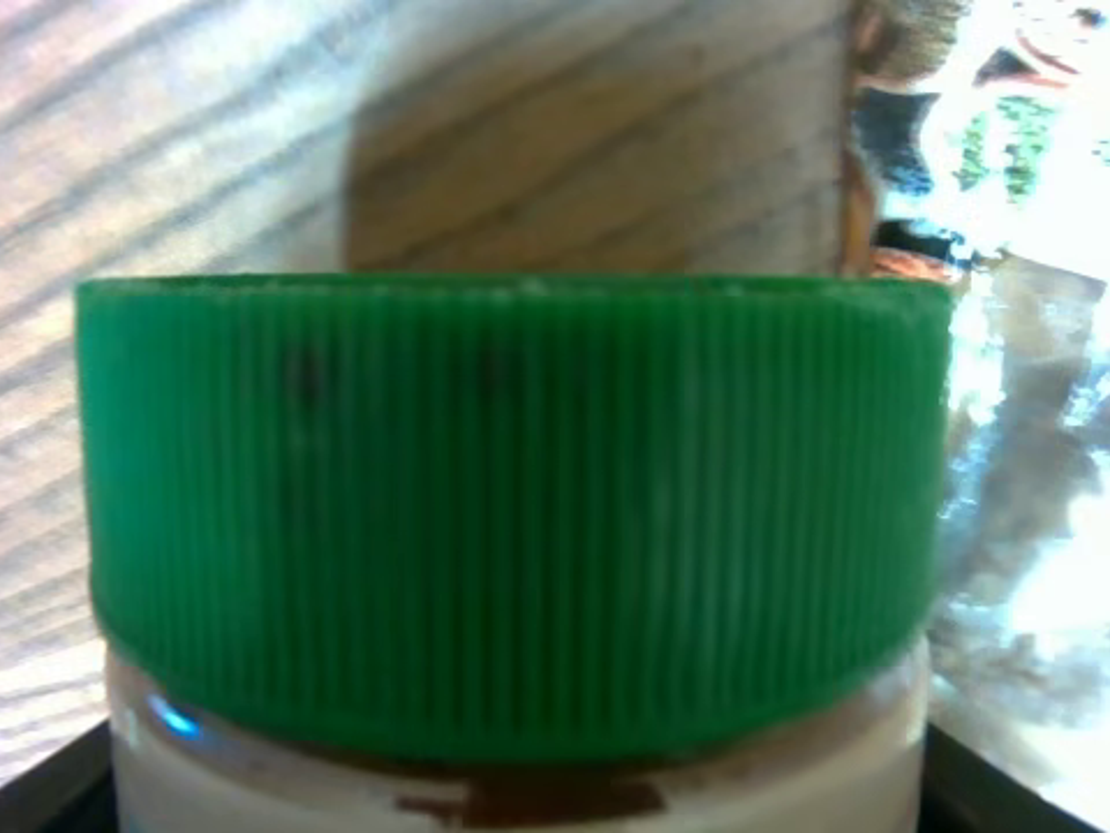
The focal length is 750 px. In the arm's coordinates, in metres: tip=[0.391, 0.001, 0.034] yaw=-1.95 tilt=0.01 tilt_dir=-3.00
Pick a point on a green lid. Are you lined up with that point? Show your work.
Green lid: pixel (514, 517)
Going straight down, the gripper lands at: (528, 524)
Offset right in the picture: about -0.001 m
Offset up in the picture: about 0.043 m
Picture right, in the arm's axes = (cos(yaw), sin(yaw)) = (cos(-1.95), sin(-1.95)) = (-0.370, -0.929)
Picture up, in the arm's axes = (-sin(yaw), cos(yaw)) = (0.929, -0.370)
Move = offset right * picture right + offset up * picture up = -0.001 * (-0.370, -0.929) + 0.043 * (0.929, -0.370) = (0.040, -0.015) m
Goal = tip + move = (0.391, 0.001) + (0.040, -0.015) = (0.431, -0.014) m
Distance to move = sqrt(0.040^2 + (-0.015)^2) = 0.043 m
Lined up (within 0.02 m)? 0.043 >= 0.02, so no
